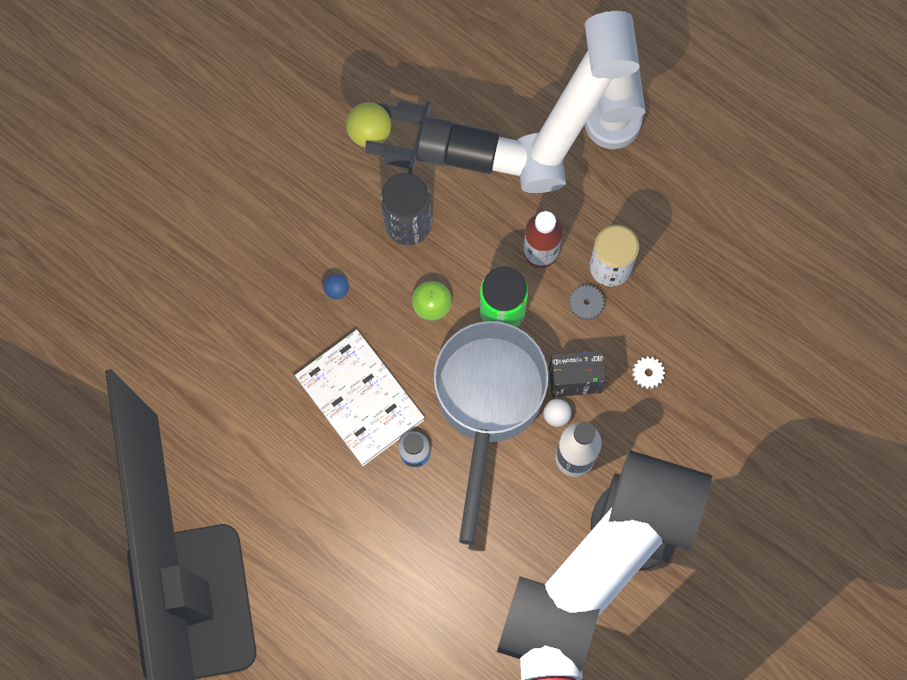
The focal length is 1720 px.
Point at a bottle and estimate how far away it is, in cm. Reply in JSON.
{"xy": [578, 449], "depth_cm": 244.1}
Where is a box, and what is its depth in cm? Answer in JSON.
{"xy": [577, 374], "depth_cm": 254.8}
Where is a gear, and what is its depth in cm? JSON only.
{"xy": [646, 379], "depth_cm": 263.4}
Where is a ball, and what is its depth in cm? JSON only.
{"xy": [336, 286], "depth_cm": 263.8}
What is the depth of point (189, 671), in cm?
240.8
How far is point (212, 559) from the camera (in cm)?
257.8
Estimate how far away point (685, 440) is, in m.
2.620
